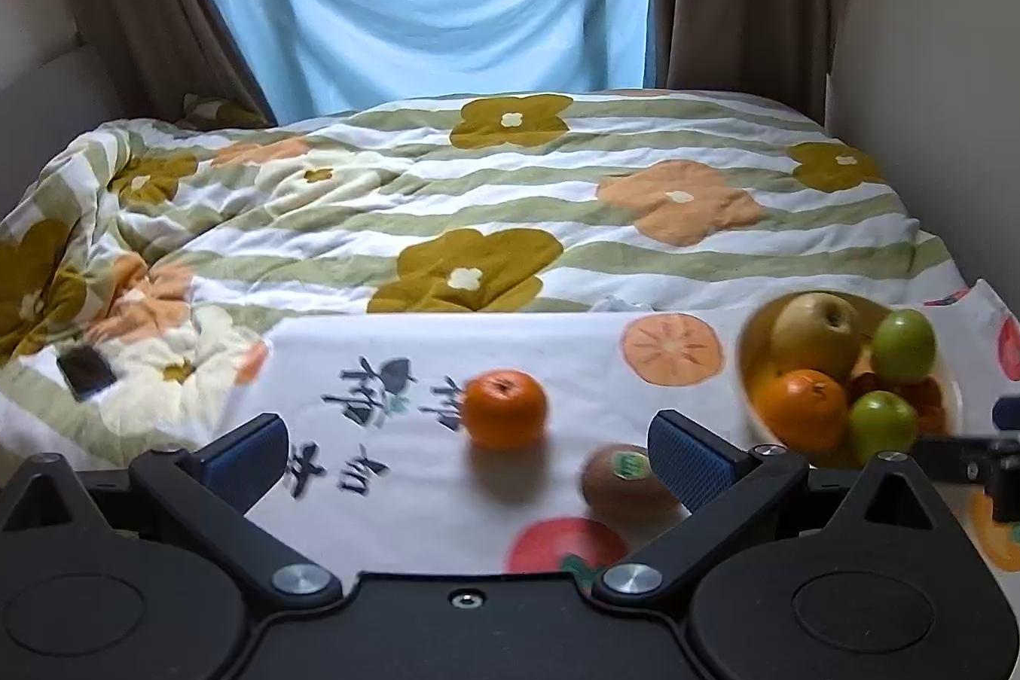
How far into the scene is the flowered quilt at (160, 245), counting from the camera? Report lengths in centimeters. 99.0 cm
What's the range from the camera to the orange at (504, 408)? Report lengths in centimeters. 34.7 cm
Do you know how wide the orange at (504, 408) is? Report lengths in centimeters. 5.5 cm
